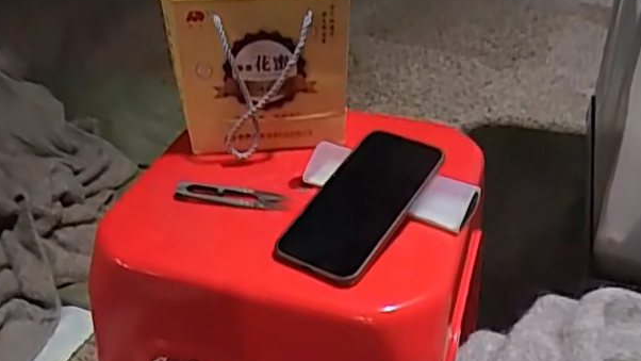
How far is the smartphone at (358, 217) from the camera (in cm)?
54.6
